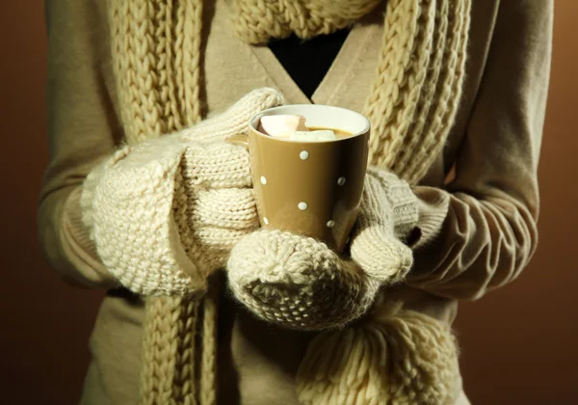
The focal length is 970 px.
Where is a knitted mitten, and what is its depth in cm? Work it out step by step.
Pixel: (175, 202)
Opposite edges: (112, 272), (275, 93)
Span in pixels = √((275 − 112)² + (272 − 93)²) = 242 px
Physical span ≈ 18.3 cm
Distance = focal length × physical span / span in pixels = 970 × 18.3 / 242 = 73.4 cm
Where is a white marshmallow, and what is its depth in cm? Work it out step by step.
Pixel: (281, 125)
Opposite edges: (257, 128), (304, 124)
Span in pixels = √((304 − 257)² + (128 − 124)²) = 47 px
Physical span ≈ 3.4 cm
Distance = focal length × physical span / span in pixels = 970 × 3.4 / 47 = 70.2 cm
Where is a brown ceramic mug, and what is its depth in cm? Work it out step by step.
Pixel: (309, 174)
Opposite edges: (305, 104), (315, 237)
Span in pixels = √((315 − 305)² + (237 − 104)²) = 133 px
Physical span ≈ 9.4 cm
Distance = focal length × physical span / span in pixels = 970 × 9.4 / 133 = 68.6 cm
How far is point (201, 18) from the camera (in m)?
0.848
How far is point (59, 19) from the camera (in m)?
0.892
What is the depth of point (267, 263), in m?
0.656
